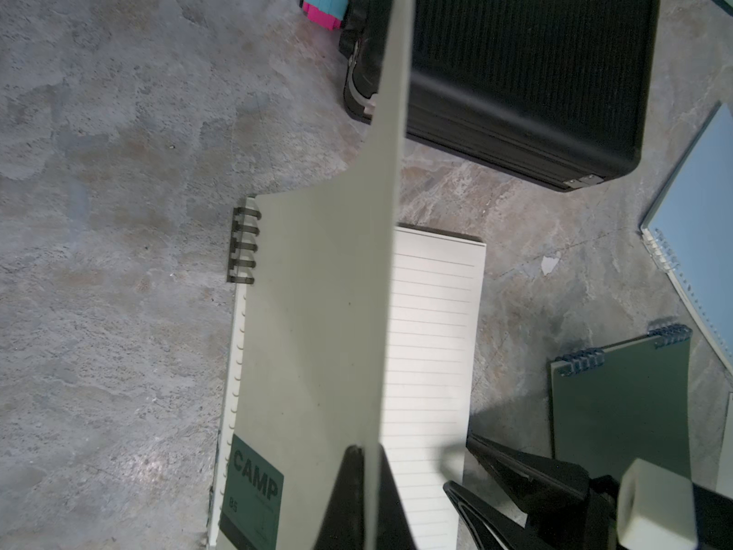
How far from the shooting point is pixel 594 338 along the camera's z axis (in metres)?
0.292

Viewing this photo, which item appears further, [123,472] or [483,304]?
[483,304]

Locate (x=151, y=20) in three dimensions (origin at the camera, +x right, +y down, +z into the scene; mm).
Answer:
(-128, -142, 185)

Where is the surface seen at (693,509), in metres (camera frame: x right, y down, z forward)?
(0.149, 0.100, 0.140)

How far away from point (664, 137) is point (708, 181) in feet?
0.244

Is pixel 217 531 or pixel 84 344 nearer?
pixel 84 344

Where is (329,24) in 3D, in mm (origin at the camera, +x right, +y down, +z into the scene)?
(-24, -153, 203)

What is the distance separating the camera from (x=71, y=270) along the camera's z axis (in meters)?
0.171

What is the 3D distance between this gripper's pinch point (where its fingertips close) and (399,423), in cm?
14.9

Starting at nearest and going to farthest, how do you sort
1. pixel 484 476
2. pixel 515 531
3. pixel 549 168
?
pixel 515 531, pixel 549 168, pixel 484 476

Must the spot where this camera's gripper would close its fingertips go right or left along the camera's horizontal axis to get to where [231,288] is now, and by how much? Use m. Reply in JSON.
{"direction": "left", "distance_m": 0.085}

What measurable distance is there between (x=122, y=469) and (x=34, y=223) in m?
0.139

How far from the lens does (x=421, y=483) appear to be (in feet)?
0.778

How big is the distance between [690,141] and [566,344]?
25.5 centimetres

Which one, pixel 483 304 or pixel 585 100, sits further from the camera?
pixel 483 304

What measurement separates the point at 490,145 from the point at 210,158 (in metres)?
0.184

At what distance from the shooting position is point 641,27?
0.706 feet

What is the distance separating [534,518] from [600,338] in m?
0.162

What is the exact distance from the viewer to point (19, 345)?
0.539 feet

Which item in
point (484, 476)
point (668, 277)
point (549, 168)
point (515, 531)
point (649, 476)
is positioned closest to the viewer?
point (649, 476)

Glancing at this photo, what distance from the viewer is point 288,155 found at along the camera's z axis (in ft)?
0.681

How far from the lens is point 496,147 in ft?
0.697

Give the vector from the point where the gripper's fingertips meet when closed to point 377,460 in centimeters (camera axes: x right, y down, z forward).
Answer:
(0.4, -0.5, -1.2)

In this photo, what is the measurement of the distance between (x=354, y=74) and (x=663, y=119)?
34.0 cm

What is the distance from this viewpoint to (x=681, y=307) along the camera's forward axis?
0.331 m

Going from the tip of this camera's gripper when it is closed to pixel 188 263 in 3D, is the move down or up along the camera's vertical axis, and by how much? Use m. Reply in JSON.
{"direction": "up", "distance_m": 0.058}

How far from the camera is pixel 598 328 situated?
0.294 metres
